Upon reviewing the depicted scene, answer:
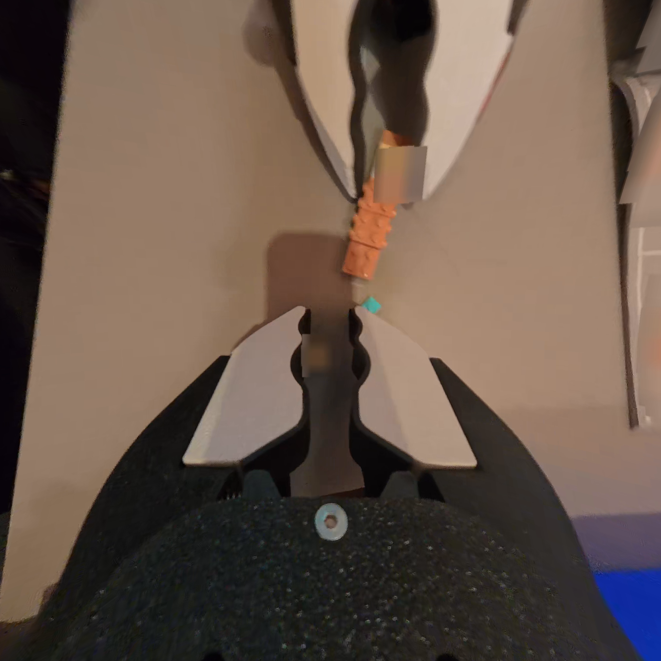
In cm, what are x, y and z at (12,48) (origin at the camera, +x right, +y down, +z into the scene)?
(-16.2, -14.4, 14.1)

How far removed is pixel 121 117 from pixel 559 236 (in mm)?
253

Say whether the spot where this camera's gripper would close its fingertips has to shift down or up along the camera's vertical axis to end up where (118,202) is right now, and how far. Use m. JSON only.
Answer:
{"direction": "up", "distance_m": 0.063}

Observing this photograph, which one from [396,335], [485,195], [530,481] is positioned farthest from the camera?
[485,195]

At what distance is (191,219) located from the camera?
0.512 feet

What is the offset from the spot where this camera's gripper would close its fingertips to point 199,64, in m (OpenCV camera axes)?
(-0.073, -0.139, 0.011)

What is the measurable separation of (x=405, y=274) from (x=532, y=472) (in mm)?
112

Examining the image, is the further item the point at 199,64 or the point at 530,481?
the point at 199,64

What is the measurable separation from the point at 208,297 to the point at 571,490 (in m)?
0.228

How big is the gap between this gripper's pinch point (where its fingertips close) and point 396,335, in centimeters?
4.7

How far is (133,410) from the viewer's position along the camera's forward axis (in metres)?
0.157

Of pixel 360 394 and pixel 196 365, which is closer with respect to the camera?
pixel 360 394

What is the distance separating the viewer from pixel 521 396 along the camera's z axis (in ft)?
0.504

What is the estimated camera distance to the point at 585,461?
0.153 metres

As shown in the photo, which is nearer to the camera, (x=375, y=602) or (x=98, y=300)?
(x=375, y=602)

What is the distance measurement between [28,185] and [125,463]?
0.188m

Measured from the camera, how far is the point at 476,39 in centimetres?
8.9

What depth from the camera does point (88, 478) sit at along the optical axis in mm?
157

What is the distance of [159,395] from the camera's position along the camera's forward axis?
6.18 inches

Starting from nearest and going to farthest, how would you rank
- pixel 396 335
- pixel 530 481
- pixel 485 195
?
pixel 530 481, pixel 396 335, pixel 485 195

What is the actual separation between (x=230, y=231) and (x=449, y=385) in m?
0.138

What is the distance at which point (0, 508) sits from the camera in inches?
8.35

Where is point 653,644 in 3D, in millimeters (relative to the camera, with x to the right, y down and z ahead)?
(131, 128, 112)

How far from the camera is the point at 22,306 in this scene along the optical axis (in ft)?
0.514

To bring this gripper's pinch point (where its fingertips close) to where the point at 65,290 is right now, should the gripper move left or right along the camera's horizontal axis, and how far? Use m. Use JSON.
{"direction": "left", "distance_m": 0.150}

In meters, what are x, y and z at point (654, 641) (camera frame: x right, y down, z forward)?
(0.133, 0.128, 0.114)
